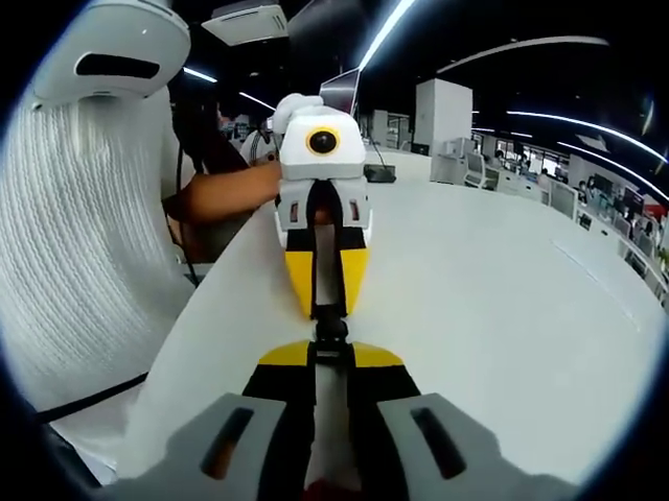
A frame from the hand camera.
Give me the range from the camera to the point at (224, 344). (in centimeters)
12.8 cm

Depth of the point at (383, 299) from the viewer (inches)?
6.9 in

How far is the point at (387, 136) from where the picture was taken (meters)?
5.241 m

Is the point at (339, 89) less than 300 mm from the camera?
No

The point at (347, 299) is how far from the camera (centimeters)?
15.9 cm

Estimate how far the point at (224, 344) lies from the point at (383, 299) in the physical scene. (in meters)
0.128 m

